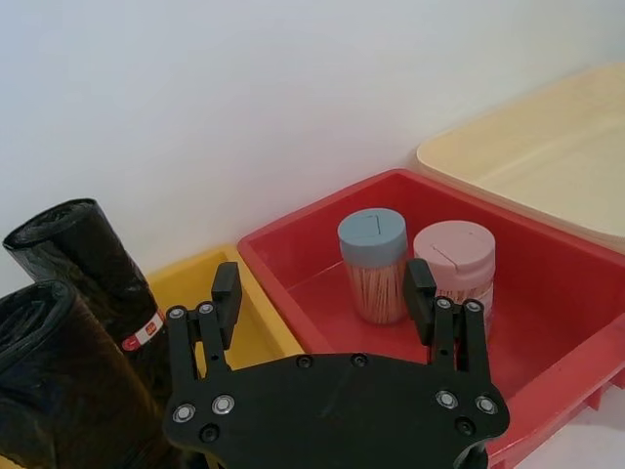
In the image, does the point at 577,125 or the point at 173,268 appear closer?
the point at 173,268

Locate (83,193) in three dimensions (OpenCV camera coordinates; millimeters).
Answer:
(-164, -30, 274)

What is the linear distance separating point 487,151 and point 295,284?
0.27 meters

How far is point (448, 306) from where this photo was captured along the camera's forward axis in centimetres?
14.6

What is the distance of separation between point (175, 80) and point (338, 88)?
0.467ft

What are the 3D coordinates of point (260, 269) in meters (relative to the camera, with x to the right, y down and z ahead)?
(-0.040, 0.026, 0.300)

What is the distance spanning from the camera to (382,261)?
27.6cm

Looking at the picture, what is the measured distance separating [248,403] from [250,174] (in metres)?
0.26

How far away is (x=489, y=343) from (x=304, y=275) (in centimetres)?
17.0

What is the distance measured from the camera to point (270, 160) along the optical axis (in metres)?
0.34

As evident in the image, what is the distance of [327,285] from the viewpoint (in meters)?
0.36

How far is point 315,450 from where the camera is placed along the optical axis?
0.289 feet

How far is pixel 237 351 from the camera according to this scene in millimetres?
299

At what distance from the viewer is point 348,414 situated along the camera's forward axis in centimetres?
9.6

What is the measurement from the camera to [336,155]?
37.0 cm

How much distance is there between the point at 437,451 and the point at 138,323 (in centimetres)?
19.5

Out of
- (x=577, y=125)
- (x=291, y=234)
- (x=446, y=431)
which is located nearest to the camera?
(x=446, y=431)

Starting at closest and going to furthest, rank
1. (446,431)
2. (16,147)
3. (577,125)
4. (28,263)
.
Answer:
(446,431)
(28,263)
(16,147)
(577,125)

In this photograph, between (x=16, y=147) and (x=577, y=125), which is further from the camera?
(x=577, y=125)

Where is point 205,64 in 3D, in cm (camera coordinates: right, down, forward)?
(-8.0, -13.0, 29.0)

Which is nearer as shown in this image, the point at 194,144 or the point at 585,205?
the point at 194,144

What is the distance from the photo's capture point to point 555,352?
261 mm

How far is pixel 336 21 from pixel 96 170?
0.749ft
